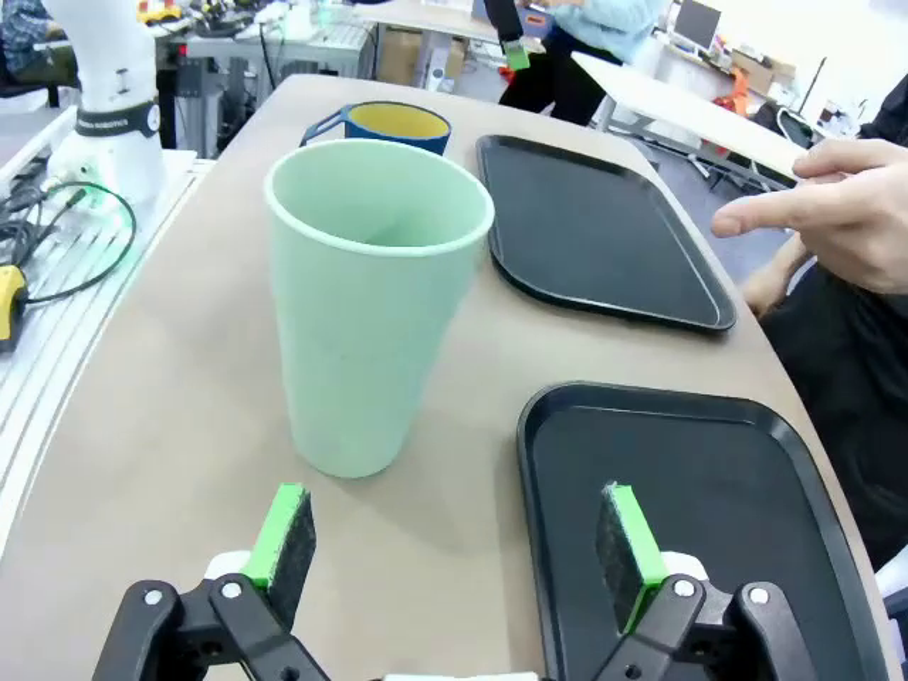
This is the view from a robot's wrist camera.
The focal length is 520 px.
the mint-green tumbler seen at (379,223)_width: 0.073 metres
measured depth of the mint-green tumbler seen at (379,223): 0.240 metres
